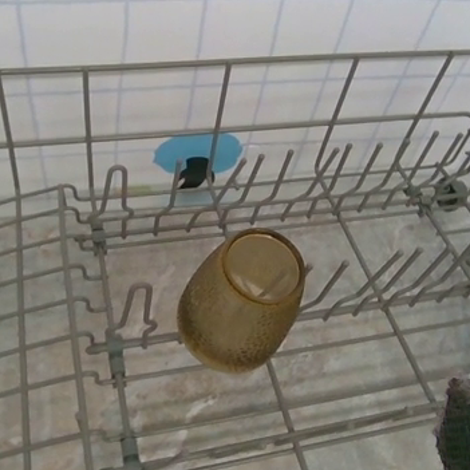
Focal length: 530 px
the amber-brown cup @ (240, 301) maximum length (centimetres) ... 9.3
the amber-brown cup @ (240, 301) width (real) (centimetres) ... 6.4
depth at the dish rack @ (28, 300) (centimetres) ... 43.7
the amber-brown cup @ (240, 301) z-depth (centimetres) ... 29.7
